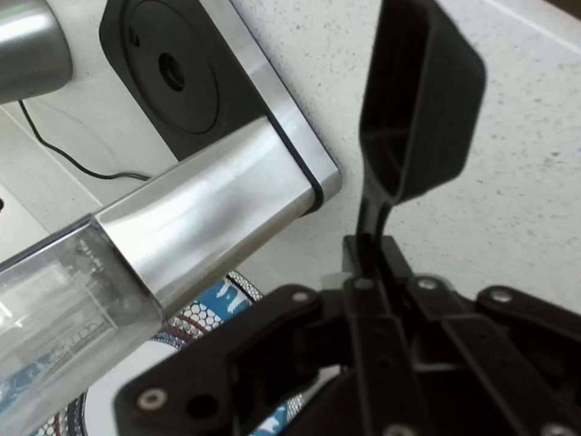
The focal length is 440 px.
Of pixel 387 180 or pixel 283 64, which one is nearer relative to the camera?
pixel 387 180

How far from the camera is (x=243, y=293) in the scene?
2.040ft

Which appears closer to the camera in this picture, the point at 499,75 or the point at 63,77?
the point at 499,75

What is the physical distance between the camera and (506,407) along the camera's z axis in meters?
0.075

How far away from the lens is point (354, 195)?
0.390m

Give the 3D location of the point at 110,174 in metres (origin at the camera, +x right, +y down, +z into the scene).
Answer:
(-0.303, -0.073, 0.744)

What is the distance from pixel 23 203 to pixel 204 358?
91.9cm

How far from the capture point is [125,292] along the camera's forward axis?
0.270 meters

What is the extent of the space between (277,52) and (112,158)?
0.441 m

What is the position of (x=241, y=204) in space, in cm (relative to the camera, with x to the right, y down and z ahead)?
(-3.6, -1.0, 32.4)

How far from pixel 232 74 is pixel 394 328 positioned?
0.297 m

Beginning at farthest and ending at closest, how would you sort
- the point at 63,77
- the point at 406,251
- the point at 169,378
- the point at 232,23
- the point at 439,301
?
the point at 63,77 → the point at 406,251 → the point at 232,23 → the point at 439,301 → the point at 169,378

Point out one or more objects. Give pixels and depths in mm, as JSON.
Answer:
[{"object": "black spoon", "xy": [423, 106], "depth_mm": 125}]

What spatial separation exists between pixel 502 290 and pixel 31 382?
0.238m

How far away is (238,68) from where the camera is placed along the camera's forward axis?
1.124 feet

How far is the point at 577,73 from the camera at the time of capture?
0.231 meters

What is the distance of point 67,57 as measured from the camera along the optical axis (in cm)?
60.0

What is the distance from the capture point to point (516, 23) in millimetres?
236
